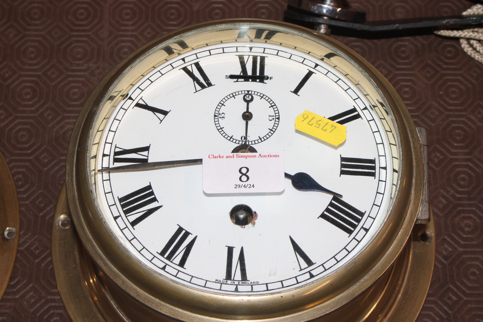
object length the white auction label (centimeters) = 3.9
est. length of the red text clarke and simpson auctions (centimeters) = 3.5
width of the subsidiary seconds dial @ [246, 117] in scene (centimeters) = 3.3
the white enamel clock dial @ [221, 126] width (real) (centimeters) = 15.1
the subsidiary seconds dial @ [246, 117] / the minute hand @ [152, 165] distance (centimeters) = 5.4
